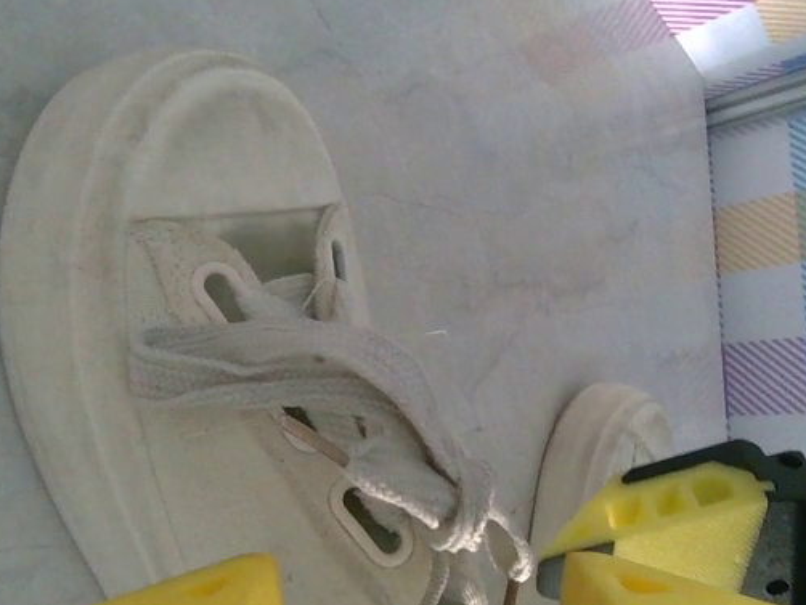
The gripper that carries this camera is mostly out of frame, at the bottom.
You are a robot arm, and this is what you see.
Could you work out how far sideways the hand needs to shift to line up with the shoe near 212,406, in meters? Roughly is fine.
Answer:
left 0.05
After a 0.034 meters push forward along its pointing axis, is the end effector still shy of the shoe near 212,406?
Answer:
Yes
